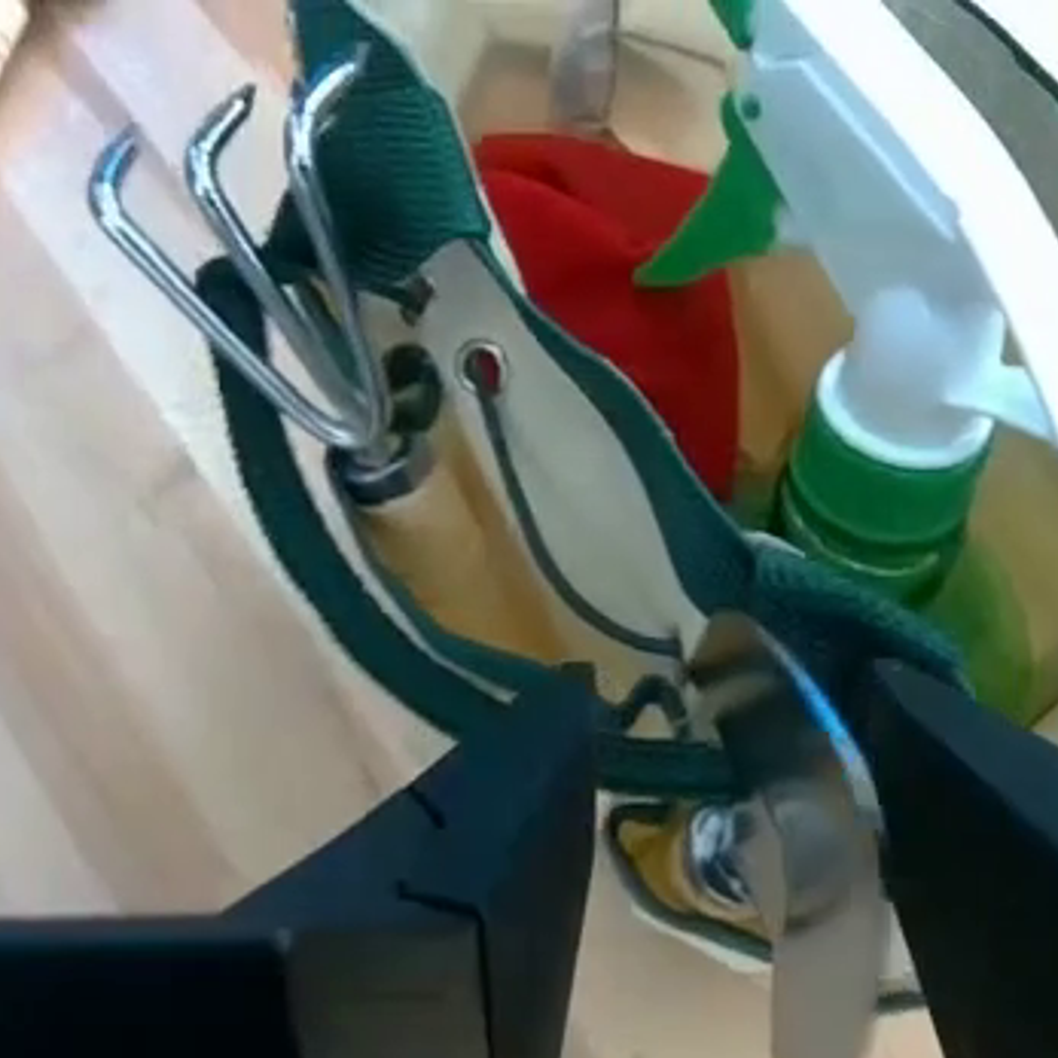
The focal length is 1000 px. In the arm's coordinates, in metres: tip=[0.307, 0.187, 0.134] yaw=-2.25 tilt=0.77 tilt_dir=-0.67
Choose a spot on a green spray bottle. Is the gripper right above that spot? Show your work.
Green spray bottle: pixel (907, 458)
Going straight down, the gripper lands at: (749, 708)
Error right in the image ≈ 0.027 m
Error up in the image ≈ 0.044 m
Image right, in the arm's axes = (cos(yaw), sin(yaw)) = (cos(-2.25), sin(-2.25)) = (-0.628, -0.778)
Image up, in the arm's axes = (-sin(yaw), cos(yaw)) = (0.778, -0.628)
Move = error right × image right + error up × image up = 0.027 × (-0.628, -0.778) + 0.044 × (0.778, -0.628) = (0.017, -0.049) m
Target = tip + move = (0.307, 0.187) + (0.017, -0.049) = (0.324, 0.138) m
Length of the move = √(0.017² + (-0.049)²) = 0.052 m
Lined up (within 0.02 m)? 0.052 ≥ 0.02, so no
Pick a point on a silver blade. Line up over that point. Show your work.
Silver blade: pixel (788, 885)
Going straight down, the gripper lands at: (749, 708)
Error right in the image ≈ 0.004 m
Error up in the image ≈ -0.018 m
Image right, in the arm's axes = (cos(yaw), sin(yaw)) = (cos(-2.25), sin(-2.25)) = (-0.628, -0.778)
Image up, in the arm's axes = (-sin(yaw), cos(yaw)) = (0.778, -0.628)
Move = error right × image right + error up × image up = 0.004 × (-0.628, -0.778) + (-0.018) × (0.778, -0.628) = (-0.017, 0.008) m
Target = tip + move = (0.307, 0.187) + (-0.017, 0.008) = (0.290, 0.195) m
Length of the move = √((-0.017)² + 0.008²) = 0.019 m
Lined up before the move (within 0.02 m)? 0.019 < 0.02, so yes
